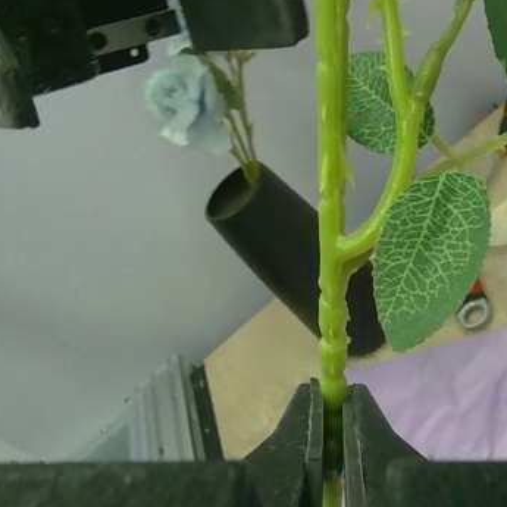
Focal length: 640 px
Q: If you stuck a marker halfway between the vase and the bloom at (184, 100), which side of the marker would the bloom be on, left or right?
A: Left.
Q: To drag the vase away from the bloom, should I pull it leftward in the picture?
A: No.
